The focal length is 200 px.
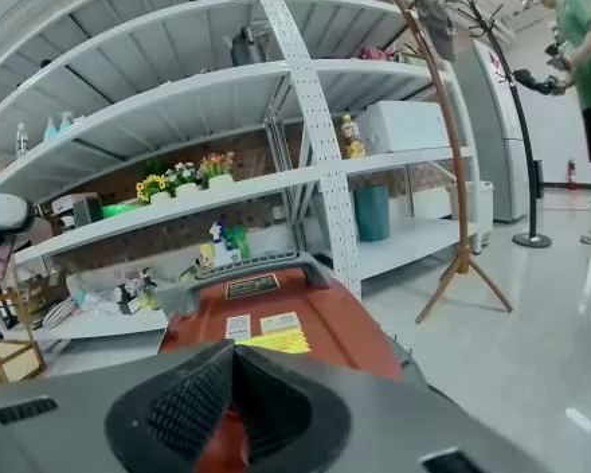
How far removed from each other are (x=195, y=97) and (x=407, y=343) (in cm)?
120.0

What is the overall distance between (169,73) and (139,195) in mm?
809

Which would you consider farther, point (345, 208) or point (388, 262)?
point (388, 262)

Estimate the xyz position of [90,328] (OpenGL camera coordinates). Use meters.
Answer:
(-0.885, -0.417, -0.561)

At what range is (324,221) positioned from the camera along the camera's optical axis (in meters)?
1.13

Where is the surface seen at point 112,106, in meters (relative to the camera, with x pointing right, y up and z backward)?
(-0.633, 0.505, -0.486)

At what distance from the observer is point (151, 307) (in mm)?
716

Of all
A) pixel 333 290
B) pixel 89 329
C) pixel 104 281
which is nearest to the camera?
pixel 333 290

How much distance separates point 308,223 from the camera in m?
1.39

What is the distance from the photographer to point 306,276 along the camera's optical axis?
0.661 feet

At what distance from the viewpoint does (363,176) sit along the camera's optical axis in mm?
1566

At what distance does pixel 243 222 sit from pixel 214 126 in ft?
2.07

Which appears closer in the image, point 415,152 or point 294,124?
point 415,152

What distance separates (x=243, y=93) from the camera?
77.9 centimetres

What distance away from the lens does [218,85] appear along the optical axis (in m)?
0.61

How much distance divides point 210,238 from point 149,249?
448mm

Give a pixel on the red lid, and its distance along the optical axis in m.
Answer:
[282,308], 0.177 m

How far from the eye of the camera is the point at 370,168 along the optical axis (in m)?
0.81
